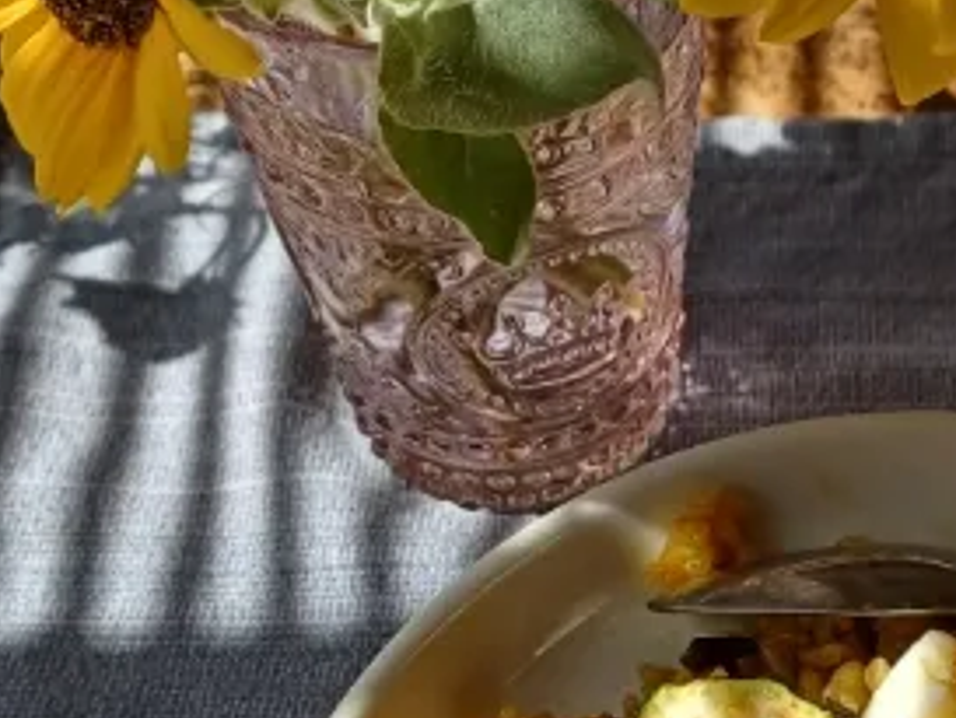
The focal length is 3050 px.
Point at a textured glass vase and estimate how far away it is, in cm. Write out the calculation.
Location: (463, 313)
Opposite edges: (253, 29), (660, 425)
Size in the image = sqrt((660 - 253)^2 + (425 - 29)^2) = 568 px
Physical size: about 10.2 cm
Depth = focal length * physical size / size in the image = 3050 * 10.2 / 568 = 54.8 cm
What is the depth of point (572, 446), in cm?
57.7
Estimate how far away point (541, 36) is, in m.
0.399
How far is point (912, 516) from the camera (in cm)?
54.9
